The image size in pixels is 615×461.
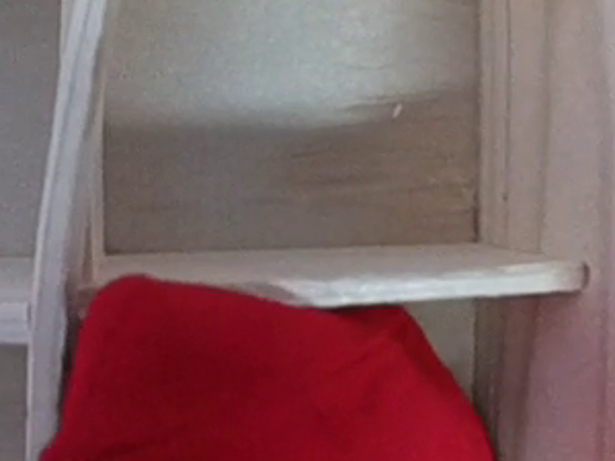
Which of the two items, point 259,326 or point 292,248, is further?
point 292,248

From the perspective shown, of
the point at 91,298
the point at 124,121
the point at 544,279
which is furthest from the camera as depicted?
the point at 124,121

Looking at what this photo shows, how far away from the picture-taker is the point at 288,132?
0.409ft

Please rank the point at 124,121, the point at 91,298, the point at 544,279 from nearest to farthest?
the point at 91,298, the point at 544,279, the point at 124,121

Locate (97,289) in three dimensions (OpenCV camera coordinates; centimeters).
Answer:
(-2.2, 0.6, 7.3)

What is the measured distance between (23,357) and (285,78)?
6.8 cm

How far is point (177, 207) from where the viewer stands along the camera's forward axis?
121 millimetres

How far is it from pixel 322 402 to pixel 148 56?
0.070m

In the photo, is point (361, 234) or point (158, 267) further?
point (361, 234)

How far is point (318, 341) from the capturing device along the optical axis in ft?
0.262

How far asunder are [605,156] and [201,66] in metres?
0.069

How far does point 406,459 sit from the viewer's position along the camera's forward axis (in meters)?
0.085

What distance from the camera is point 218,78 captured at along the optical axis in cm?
12.1

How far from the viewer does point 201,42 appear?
120mm

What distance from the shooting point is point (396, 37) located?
0.128 metres

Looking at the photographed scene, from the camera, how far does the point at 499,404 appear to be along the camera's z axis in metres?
0.123

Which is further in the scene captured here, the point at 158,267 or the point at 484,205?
the point at 484,205

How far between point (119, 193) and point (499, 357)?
0.073 m

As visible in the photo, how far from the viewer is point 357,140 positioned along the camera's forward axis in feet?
0.419

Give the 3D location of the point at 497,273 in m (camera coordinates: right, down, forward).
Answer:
(0.027, 0.006, 0.096)

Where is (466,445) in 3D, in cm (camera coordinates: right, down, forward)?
(2.3, 3.1, 9.7)

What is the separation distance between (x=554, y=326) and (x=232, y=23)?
0.075 metres

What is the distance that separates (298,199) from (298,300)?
0.040 meters
